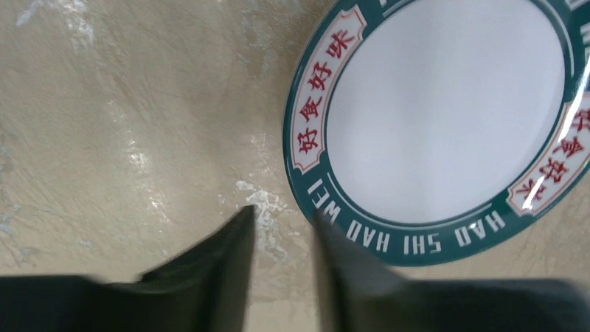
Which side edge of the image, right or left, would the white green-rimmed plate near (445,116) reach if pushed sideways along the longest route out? left
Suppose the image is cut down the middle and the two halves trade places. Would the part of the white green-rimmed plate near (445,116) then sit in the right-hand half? no
